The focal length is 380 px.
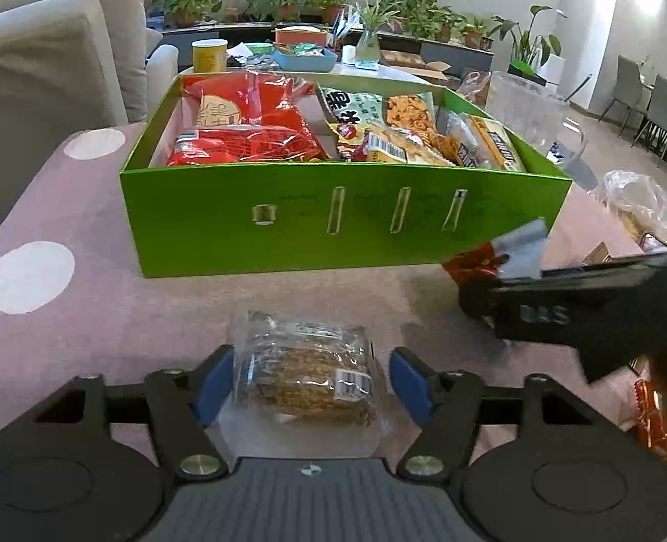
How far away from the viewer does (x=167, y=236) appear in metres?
0.19

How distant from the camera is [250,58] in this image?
95.5cm

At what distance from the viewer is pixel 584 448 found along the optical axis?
0.190 ft

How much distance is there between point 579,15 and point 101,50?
4.29 m

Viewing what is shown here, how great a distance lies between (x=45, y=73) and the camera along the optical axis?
31.7 cm

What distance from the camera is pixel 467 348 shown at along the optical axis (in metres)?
0.20

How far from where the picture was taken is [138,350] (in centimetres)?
16.7

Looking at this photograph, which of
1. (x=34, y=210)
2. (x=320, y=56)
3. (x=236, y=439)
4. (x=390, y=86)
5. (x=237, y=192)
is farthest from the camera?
(x=320, y=56)

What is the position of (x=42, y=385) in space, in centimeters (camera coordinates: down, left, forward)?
(5.7, 14.0, 14.0)

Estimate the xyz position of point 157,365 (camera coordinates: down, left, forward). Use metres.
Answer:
(0.045, 0.082, 0.164)

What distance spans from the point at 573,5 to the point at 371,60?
3300mm

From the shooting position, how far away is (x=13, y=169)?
0.43 metres

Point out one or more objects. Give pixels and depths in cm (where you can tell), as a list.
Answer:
- pink tablecloth [82,310]: 17.9 cm
- clear-wrapped brown cracker packet [311,377]

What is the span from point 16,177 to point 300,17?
215.0cm

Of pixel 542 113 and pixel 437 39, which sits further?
pixel 437 39

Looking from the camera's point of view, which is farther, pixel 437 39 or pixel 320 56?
pixel 437 39

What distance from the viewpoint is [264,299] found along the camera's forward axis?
205 millimetres

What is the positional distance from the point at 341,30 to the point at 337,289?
4.118 feet
